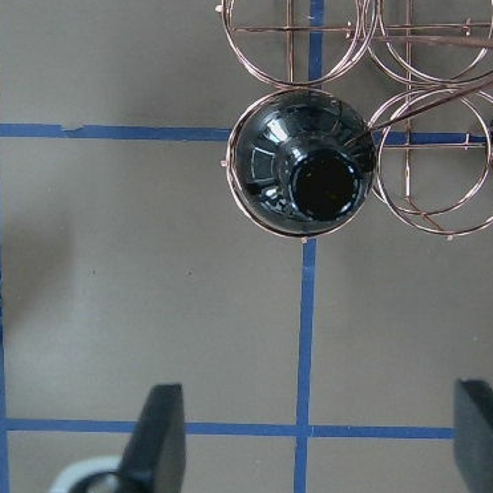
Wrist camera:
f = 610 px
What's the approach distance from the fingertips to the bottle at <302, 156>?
60 mm in the pointing direction.
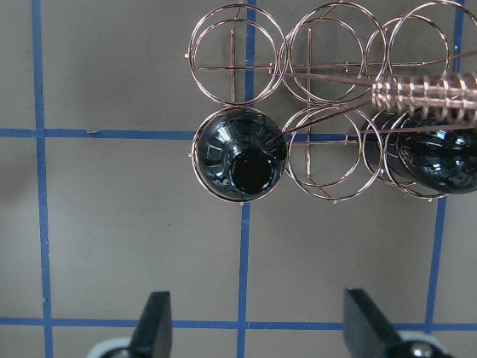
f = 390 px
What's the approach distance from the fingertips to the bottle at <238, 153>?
58 mm in the pointing direction.
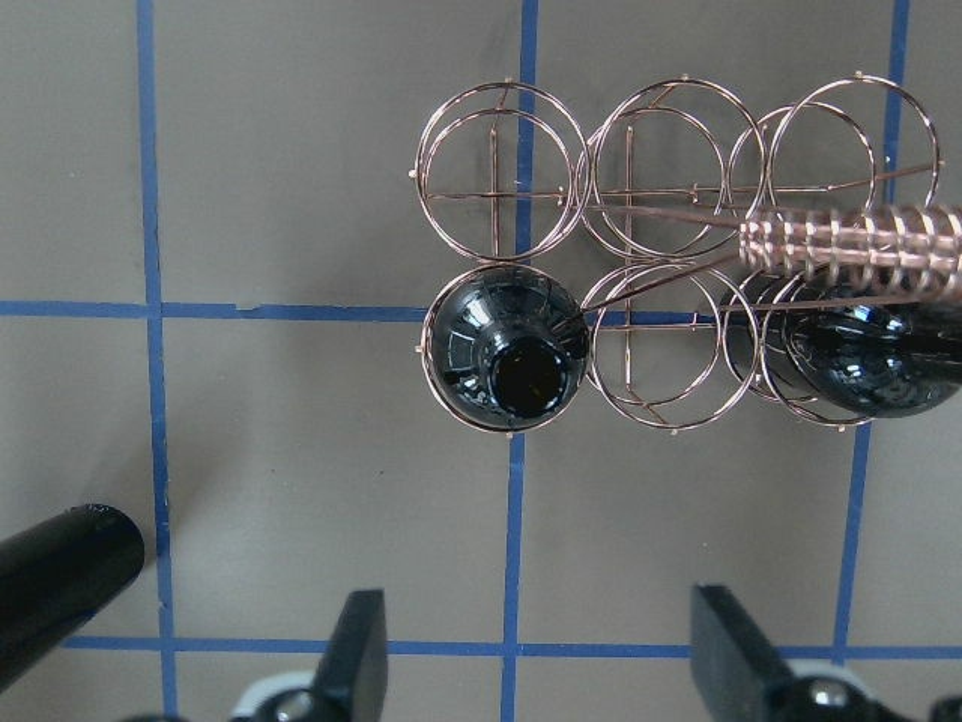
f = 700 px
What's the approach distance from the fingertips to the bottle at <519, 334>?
60 mm in the pointing direction.
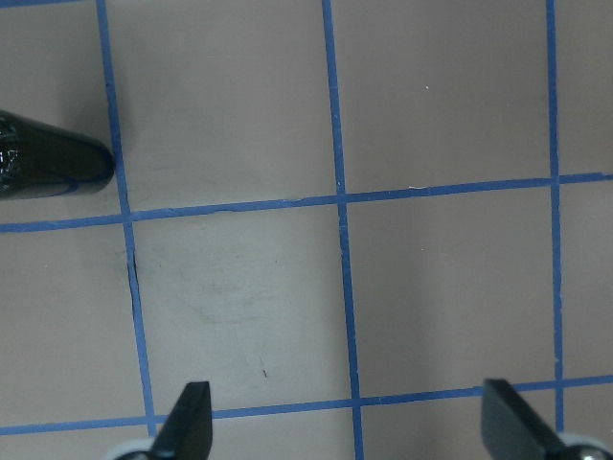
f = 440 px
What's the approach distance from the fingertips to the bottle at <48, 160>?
221 mm in the pointing direction.
